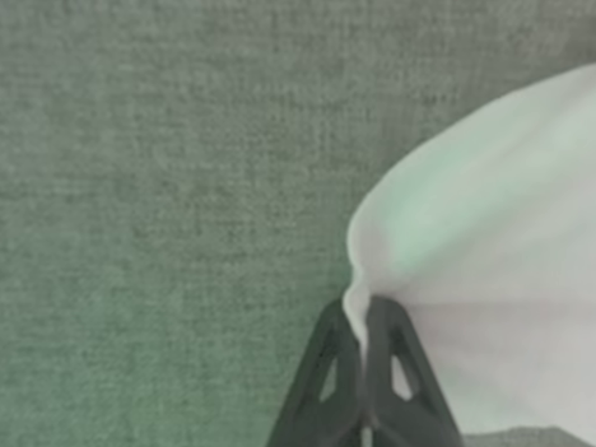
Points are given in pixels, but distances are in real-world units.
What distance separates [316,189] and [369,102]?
1.5 cm

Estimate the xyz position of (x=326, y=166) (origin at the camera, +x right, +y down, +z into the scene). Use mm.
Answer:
(4, -8, 89)

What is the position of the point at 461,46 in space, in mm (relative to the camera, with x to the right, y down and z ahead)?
(22, -24, 82)

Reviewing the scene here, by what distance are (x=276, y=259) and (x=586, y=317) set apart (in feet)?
0.160

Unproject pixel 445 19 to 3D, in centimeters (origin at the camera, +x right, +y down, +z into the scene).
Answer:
(2.0, -2.7, 8.1)

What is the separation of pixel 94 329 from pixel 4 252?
1.7 centimetres

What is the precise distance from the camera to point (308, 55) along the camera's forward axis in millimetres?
84

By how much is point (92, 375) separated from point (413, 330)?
0.170ft

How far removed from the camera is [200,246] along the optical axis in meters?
0.094

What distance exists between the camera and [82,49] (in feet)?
0.288

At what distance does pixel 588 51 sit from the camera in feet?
0.265

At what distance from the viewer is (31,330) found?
101 mm

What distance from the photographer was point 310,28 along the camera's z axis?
0.083m

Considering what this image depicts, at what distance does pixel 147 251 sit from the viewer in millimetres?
95

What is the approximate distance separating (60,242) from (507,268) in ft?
0.217

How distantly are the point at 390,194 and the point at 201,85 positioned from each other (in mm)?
30

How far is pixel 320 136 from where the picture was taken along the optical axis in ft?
0.287

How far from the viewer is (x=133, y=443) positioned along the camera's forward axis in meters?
0.107
